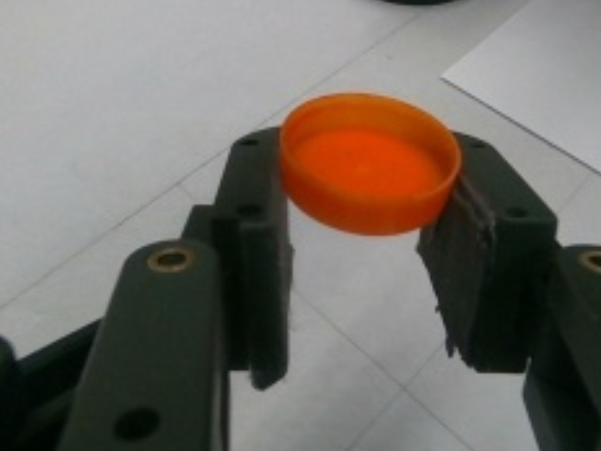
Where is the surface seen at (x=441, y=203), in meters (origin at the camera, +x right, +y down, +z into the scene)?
(0.025, -0.004, 0.097)

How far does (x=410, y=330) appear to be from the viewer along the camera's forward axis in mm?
152

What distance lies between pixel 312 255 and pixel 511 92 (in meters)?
0.100

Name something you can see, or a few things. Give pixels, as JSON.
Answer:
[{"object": "small orange cap", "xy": [366, 167]}]

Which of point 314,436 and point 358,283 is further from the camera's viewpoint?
point 358,283

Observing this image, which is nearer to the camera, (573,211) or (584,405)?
(584,405)

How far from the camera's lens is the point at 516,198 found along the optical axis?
8.8 centimetres

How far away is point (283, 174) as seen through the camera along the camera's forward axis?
0.320 feet

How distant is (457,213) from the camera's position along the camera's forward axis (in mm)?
95

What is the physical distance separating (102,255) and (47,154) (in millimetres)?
45

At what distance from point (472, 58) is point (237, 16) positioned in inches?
3.67

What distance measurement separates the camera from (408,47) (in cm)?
21.6

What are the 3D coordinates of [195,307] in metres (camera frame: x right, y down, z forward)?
(-0.013, 0.010, 0.069)

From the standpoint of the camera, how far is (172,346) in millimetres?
63

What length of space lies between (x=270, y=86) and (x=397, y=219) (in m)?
0.123

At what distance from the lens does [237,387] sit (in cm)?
14.3

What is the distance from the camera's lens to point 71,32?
218 millimetres

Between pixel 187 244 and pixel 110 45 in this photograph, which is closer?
pixel 187 244
